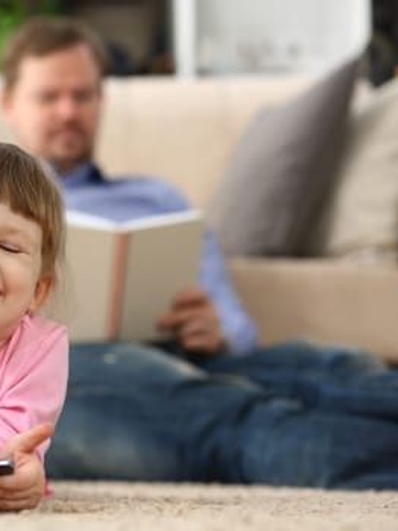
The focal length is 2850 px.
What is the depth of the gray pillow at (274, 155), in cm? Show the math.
Edges: (351, 59), (272, 256)
Physical size ≈ 31.1 cm
Apparent size = √((351 − 272)² + (256 − 59)²) = 212 px
Depth = focal length × physical size / apparent size = 2850 × 31.1 / 212 = 418.1 cm
